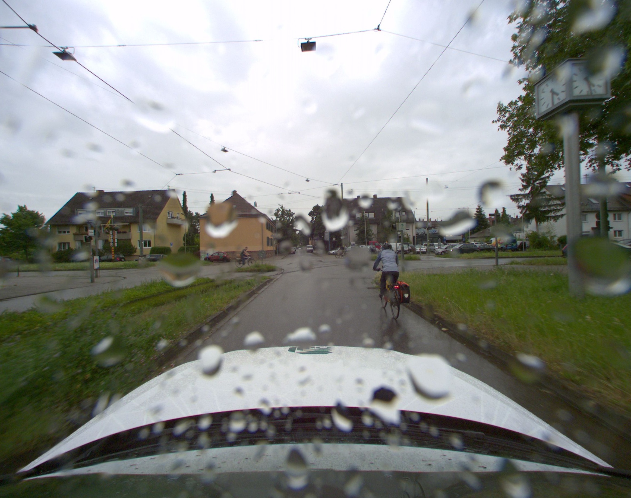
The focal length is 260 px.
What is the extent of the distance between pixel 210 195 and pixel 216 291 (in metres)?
76.0

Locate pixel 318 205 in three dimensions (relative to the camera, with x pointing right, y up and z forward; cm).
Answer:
(51, 1060, 6495)

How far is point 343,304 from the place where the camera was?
7086 mm

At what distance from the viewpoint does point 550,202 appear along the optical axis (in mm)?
50097

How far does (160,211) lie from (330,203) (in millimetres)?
38686

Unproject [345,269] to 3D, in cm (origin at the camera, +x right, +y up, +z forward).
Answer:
(204, -139, 1833)

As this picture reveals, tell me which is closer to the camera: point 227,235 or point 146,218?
point 227,235

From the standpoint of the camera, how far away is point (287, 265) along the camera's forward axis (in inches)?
918

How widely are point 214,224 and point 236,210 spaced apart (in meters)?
4.07

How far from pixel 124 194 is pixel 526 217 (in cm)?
7246

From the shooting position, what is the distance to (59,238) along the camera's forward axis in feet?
144

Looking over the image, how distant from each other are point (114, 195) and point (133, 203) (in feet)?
18.5

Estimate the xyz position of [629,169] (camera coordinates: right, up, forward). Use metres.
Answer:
(18.35, 4.58, 16.10)

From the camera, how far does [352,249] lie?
4352 cm

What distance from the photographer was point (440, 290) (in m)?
6.43

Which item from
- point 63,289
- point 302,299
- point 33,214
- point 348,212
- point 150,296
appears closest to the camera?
point 302,299

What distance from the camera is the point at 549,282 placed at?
6798mm

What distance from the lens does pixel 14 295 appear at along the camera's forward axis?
10.1 metres

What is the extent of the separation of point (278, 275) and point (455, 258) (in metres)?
19.0

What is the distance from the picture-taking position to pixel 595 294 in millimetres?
5644

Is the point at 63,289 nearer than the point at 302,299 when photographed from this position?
No

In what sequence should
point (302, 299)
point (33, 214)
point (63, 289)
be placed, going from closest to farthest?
1. point (302, 299)
2. point (63, 289)
3. point (33, 214)

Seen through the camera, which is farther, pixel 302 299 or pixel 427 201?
pixel 427 201
